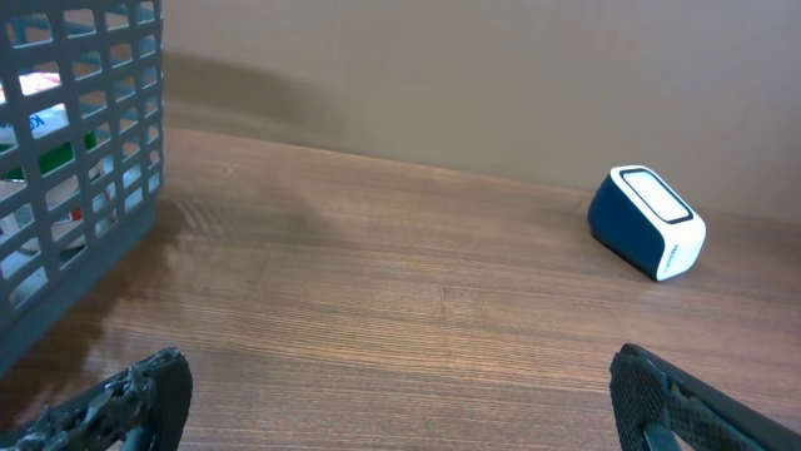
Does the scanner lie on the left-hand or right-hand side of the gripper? right
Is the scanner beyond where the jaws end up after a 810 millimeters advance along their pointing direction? no
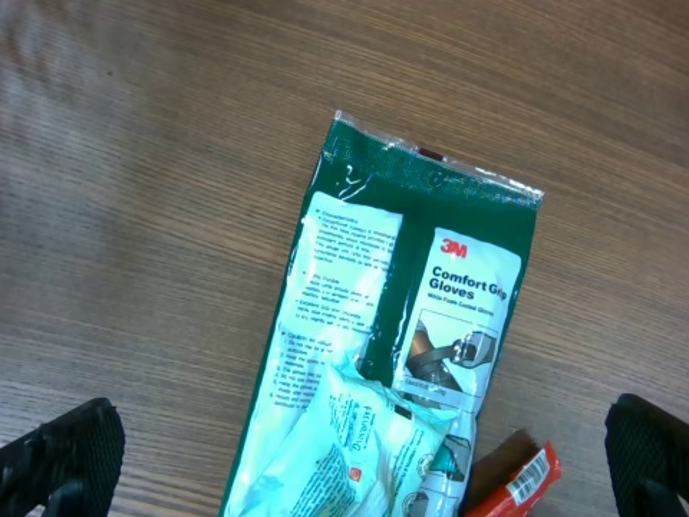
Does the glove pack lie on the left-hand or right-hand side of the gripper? right
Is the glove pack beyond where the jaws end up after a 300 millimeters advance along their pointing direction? no
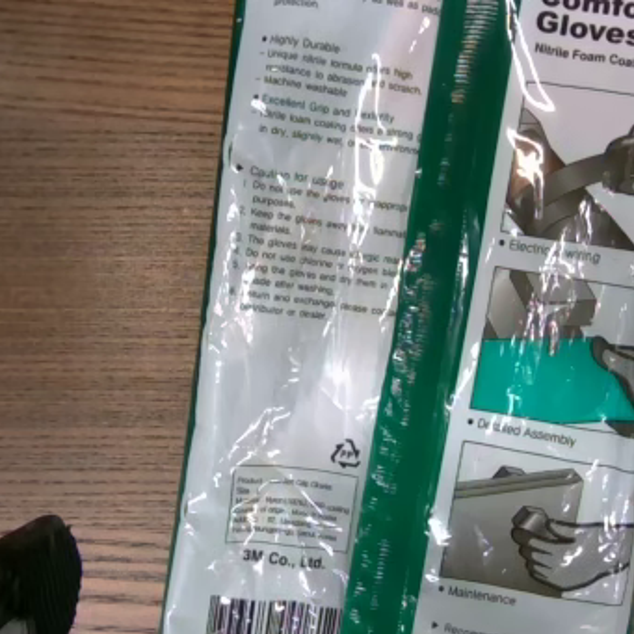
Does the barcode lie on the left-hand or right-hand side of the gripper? left
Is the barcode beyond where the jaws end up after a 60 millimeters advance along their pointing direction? no
